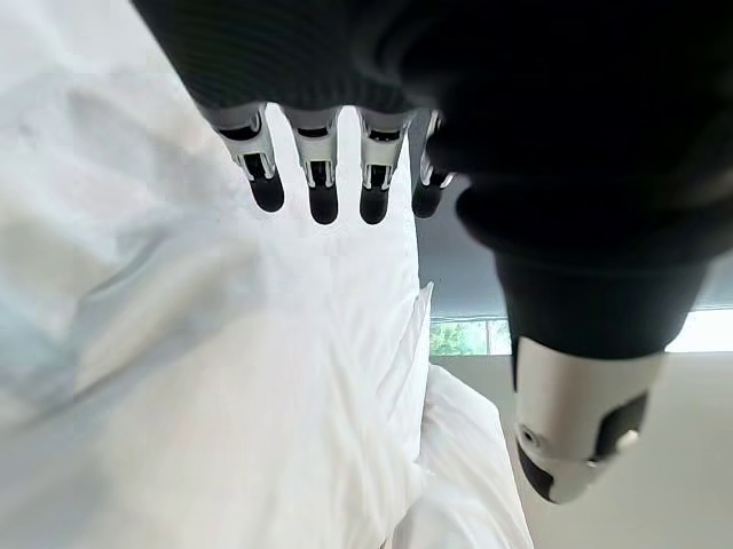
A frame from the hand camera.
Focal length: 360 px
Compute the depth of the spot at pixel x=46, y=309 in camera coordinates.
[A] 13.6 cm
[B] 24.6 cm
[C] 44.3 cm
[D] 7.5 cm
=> [A]
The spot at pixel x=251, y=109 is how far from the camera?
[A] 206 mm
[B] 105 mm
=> [B]
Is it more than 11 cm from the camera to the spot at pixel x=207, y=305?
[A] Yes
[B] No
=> [A]
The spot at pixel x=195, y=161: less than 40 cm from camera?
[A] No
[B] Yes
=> [B]
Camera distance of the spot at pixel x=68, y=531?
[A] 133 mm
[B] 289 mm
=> [A]
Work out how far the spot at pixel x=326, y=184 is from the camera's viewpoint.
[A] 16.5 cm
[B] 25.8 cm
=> [A]
